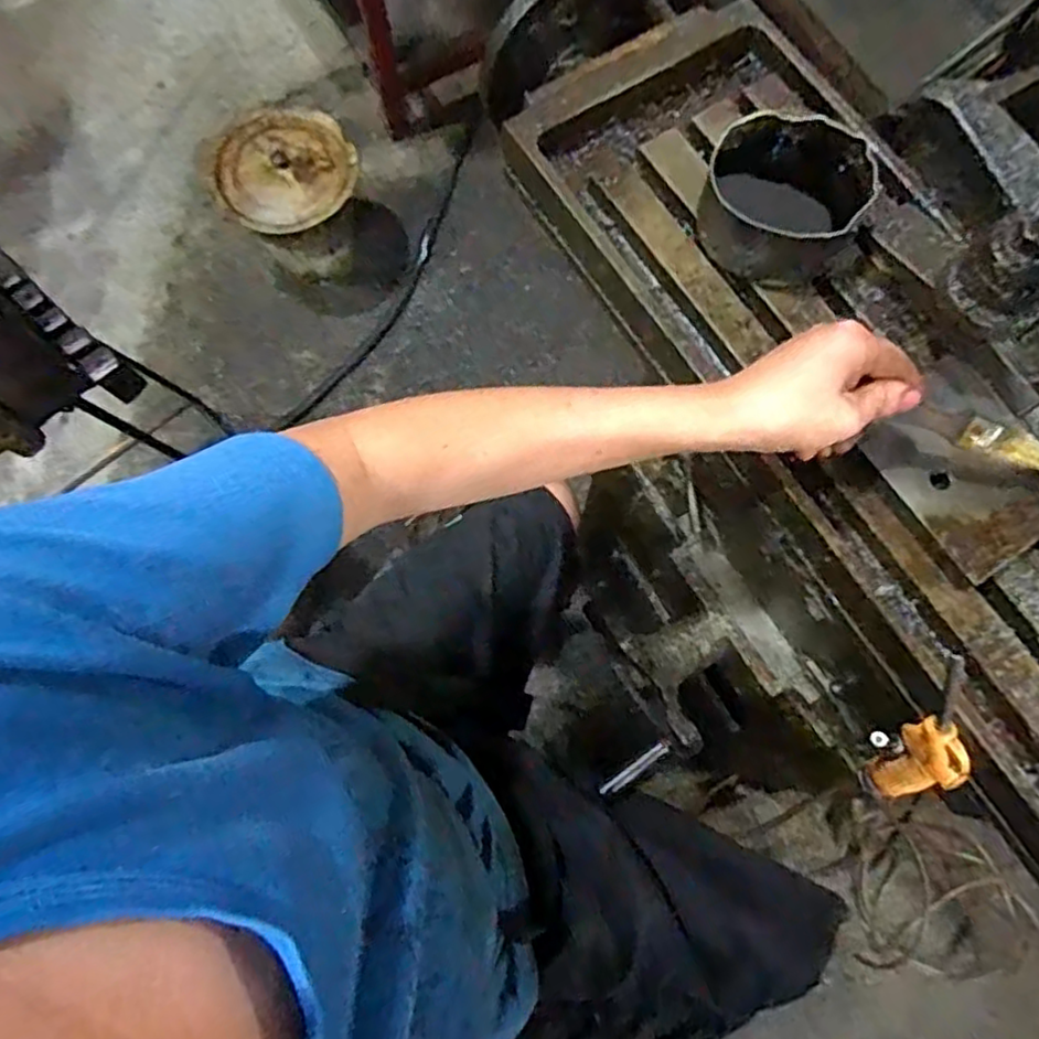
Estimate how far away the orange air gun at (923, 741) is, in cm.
48.4
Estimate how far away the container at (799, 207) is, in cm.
51.1
